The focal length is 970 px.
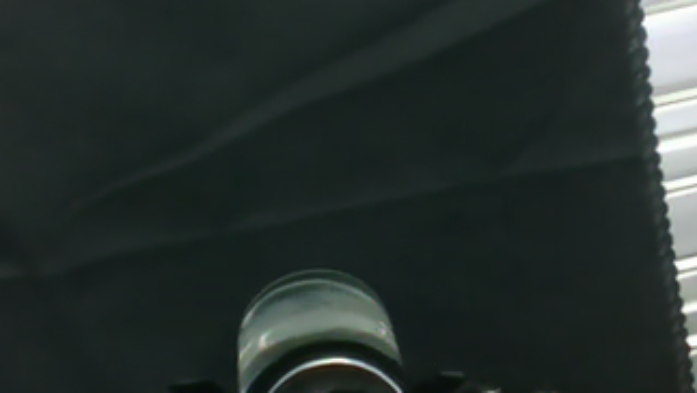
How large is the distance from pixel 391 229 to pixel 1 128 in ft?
0.528

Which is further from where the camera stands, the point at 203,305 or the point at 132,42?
the point at 203,305

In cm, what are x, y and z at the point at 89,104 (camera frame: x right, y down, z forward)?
(-10.0, -3.5, 37.3)

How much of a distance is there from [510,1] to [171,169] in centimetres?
14.9

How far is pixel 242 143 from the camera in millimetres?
386

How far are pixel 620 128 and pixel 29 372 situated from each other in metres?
0.266

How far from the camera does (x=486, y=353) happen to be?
0.439 m

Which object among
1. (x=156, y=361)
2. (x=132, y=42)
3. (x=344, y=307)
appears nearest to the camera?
(x=132, y=42)

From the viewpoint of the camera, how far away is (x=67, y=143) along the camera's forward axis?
378 millimetres

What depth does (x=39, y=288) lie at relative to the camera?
400 mm

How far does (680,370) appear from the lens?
45.5cm

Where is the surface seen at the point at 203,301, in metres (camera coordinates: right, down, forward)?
(-0.061, 0.044, 0.412)

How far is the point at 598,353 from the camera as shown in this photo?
44.6 centimetres

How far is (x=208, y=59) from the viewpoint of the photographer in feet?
1.217

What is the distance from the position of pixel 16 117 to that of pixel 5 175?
25 mm

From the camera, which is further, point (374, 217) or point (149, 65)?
point (374, 217)

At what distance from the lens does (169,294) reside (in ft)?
1.341

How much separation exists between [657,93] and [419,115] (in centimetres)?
9.9

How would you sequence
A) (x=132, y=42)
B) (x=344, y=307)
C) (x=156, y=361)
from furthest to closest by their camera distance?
(x=156, y=361) → (x=344, y=307) → (x=132, y=42)

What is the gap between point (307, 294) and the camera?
0.399 metres

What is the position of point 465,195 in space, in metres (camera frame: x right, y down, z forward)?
(0.048, -0.001, 0.407)

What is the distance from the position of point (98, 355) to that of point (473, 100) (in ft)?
0.622

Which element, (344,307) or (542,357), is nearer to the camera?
(344,307)
